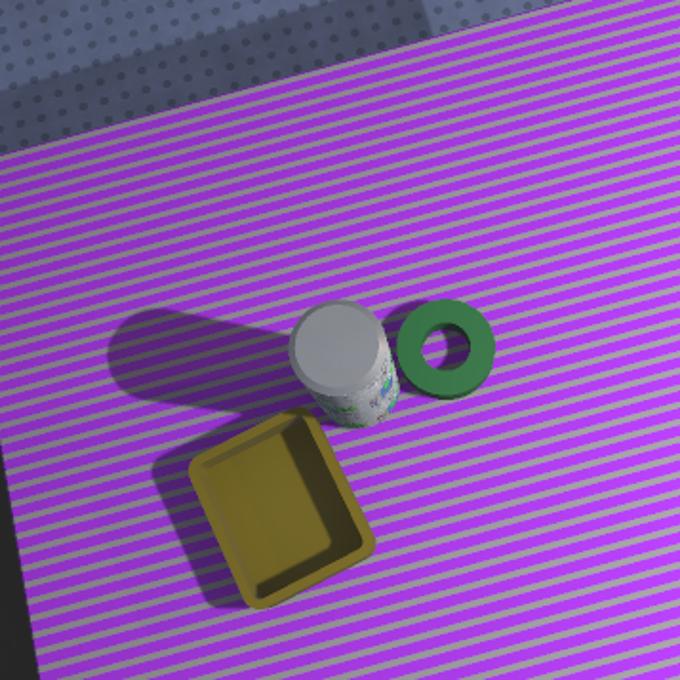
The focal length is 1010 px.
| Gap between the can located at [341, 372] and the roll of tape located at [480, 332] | 0.4 cm |
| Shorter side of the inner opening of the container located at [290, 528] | 7.4 cm |
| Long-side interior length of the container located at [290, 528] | 9.1 cm |
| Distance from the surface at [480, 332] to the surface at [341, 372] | 14.7 cm |
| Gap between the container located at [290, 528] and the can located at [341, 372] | 0.7 cm |
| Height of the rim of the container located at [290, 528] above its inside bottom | 2.5 cm |
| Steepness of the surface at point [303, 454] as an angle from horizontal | 0 degrees |
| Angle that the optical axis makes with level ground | 76 degrees |
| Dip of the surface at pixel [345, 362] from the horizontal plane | 0 degrees |
